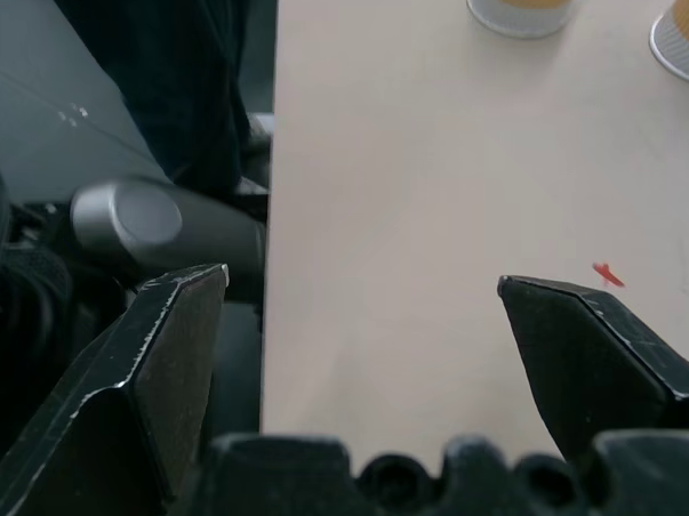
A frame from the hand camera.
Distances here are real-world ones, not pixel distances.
straight-line distance pixel column 160, row 254 to pixel column 166, row 316 ... 13.0 inches.
straight-line distance pixel column 266, row 301 to pixel column 671, row 269 ... 7.7 inches.
straight-line distance pixel column 574, row 273 to pixel column 296, row 363 ... 5.4 inches.
pixel column 166, row 316 or pixel column 160, row 254 in front ... Pixel column 166, row 316.
